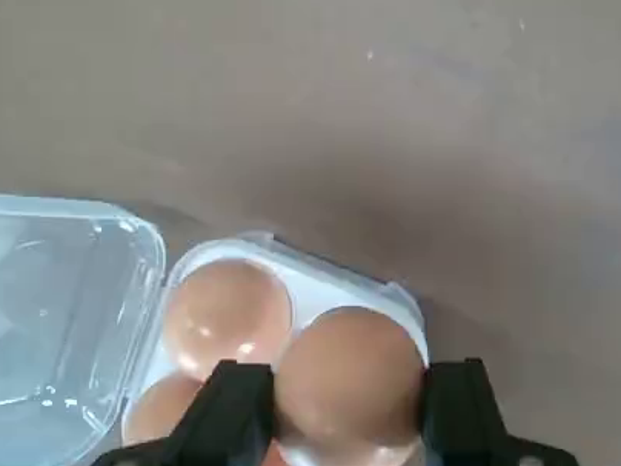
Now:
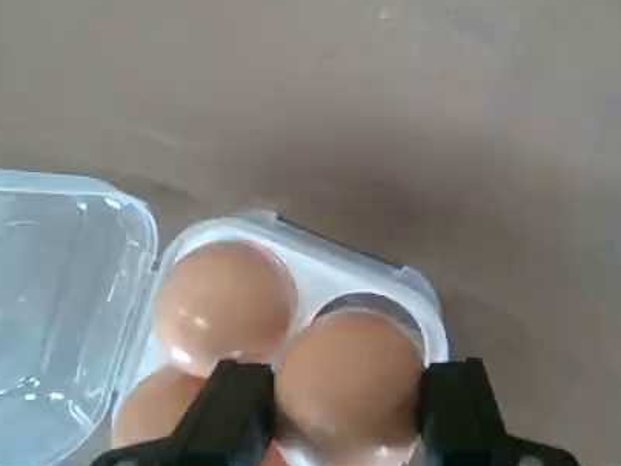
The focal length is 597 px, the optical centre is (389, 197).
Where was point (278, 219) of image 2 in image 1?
[274, 239]
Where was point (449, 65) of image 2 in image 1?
[429, 100]
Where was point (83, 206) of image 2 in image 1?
[99, 229]
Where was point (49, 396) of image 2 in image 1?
[64, 402]
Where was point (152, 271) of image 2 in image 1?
[160, 287]
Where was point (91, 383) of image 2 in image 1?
[103, 390]
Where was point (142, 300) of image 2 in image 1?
[150, 314]
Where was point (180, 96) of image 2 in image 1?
[185, 127]
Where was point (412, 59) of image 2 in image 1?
[396, 94]
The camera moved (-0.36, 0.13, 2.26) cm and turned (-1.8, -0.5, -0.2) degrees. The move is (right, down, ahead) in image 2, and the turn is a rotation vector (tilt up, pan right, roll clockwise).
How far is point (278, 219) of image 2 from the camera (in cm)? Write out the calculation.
Same point in image 1: (274, 239)
Lens distortion: small
Corrected for the turn = (274, 239) rotated by (1.8, 0.5, 0.2) degrees = (279, 220)
Disparity in x = 279 - 278 = 1 px, too small to triangulate
Estimated depth ≈ 22.8 cm
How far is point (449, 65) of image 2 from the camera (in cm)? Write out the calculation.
Same point in image 1: (429, 100)
Lens distortion: small
Corrected for the turn = (429, 100) rotated by (1.8, 0.5, 0.2) degrees = (435, 81)
Disparity in y = 81 - 65 = 16 px
Pixels from centre = 81 - 197 = -116 px
Depth = (focal length · move down - pixels from centre · move ahead) / disparity = (597 · 0.13 - (-116) · 2.26) / 16 = (77.61 - (-262.16)) / 16 = 339.77 / 16 = 21.2 cm
